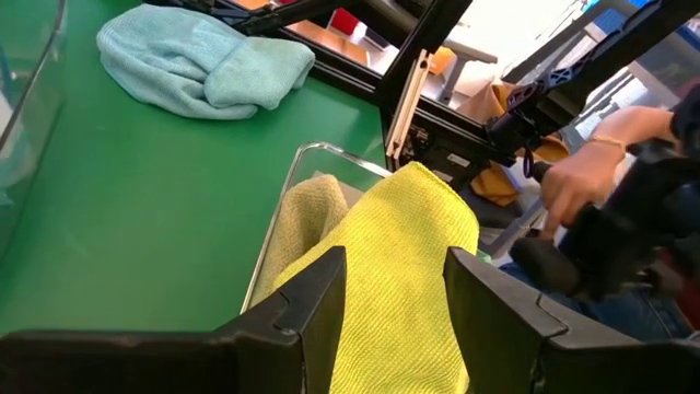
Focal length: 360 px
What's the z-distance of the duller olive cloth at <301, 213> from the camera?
0.207m
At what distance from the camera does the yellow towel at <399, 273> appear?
0.175m
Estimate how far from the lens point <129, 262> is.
0.245m
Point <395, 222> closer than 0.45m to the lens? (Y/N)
Y
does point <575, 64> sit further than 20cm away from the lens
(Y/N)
Y
